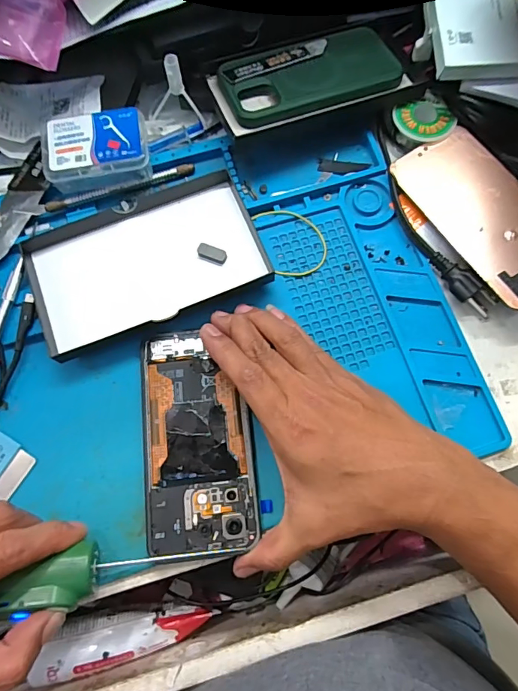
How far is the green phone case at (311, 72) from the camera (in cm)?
36.3
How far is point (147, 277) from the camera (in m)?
0.33
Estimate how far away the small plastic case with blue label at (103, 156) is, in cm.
34.9
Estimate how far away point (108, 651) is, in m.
0.31
